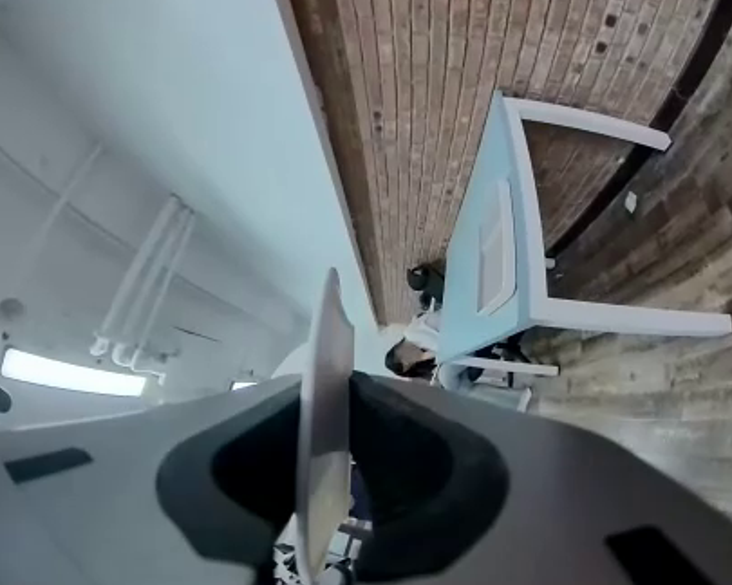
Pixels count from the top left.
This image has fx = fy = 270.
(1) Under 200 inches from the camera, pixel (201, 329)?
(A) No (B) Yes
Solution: (B)
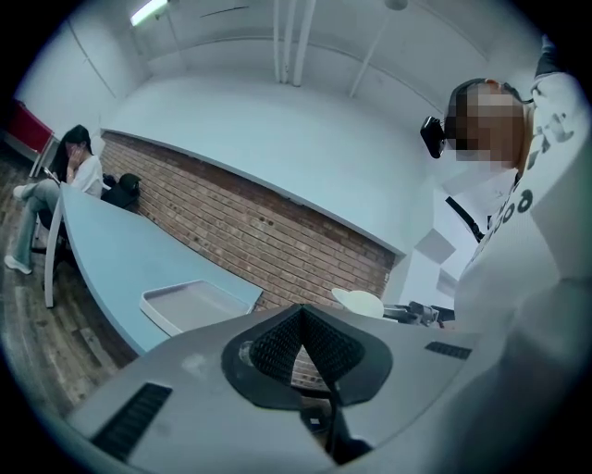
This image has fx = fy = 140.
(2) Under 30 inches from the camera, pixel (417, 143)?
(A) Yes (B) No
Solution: (B)
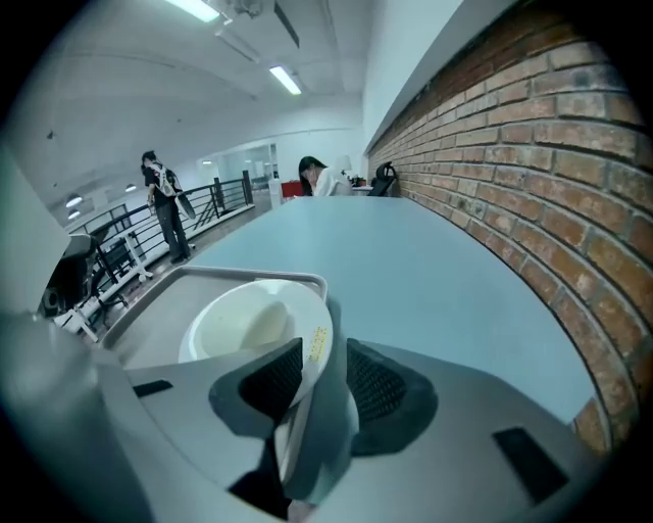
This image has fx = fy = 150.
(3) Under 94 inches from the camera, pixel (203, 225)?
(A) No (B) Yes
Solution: (A)
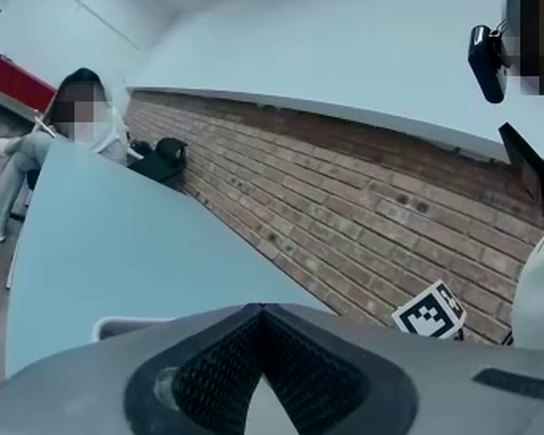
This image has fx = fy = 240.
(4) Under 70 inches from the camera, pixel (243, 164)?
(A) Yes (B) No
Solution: (A)
